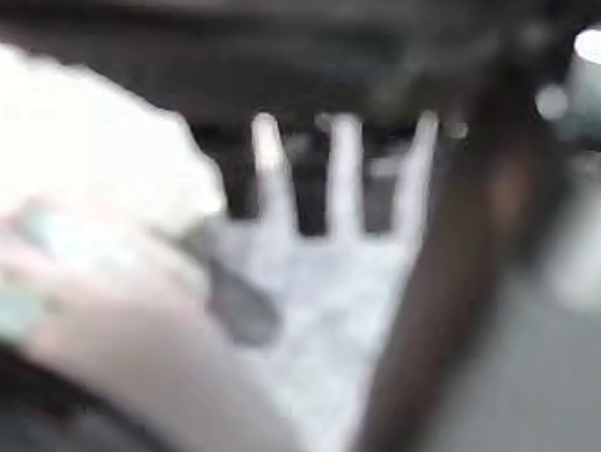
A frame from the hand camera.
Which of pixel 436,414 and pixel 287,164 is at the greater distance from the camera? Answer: pixel 287,164
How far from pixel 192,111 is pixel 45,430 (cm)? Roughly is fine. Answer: 4
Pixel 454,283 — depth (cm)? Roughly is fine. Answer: 6
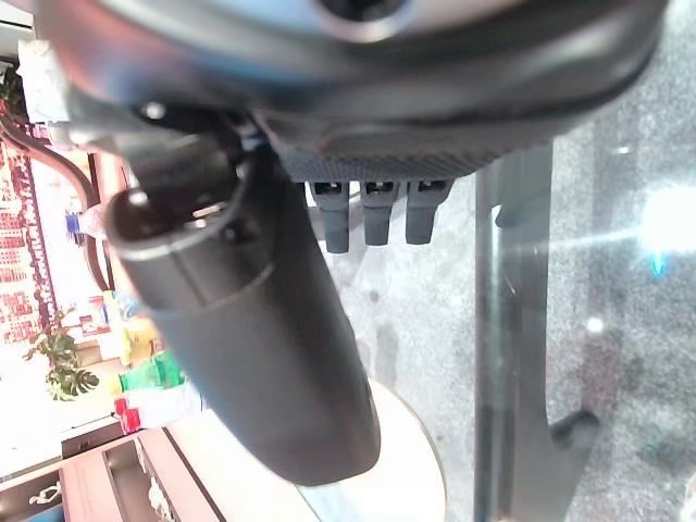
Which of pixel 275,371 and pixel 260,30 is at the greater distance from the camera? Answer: pixel 275,371
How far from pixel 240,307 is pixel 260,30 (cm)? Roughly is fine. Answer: 4
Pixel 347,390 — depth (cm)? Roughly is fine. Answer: 7
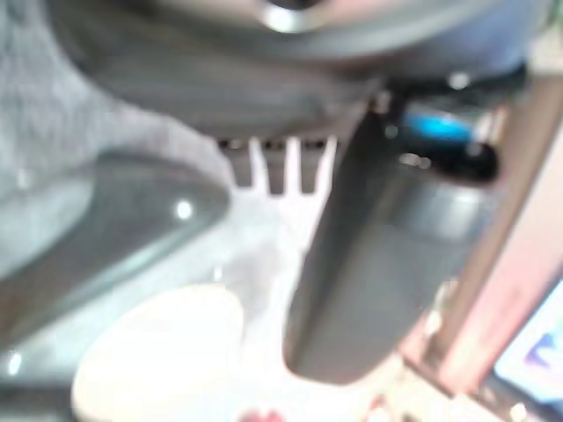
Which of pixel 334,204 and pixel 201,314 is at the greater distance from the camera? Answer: pixel 201,314
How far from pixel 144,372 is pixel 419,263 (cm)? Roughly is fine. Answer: 37
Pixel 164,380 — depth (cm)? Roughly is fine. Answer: 33
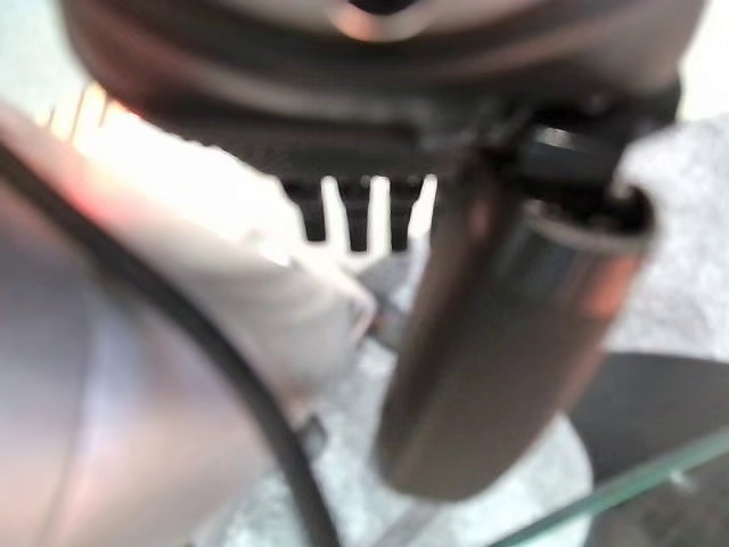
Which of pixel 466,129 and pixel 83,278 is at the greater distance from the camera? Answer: pixel 83,278
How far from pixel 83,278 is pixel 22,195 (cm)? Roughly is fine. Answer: 2
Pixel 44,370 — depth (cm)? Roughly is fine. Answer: 6
